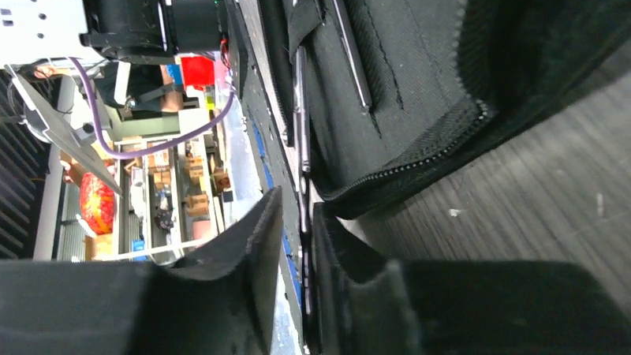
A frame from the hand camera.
<question>How far must I translate sideways so my jaws align with the black case at (x=481, y=45), in m?</question>
<answer>right 0.034 m</answer>
<question>Estimate depth: the black case at (x=481, y=45). Measure in m.</question>
<answer>0.057 m</answer>
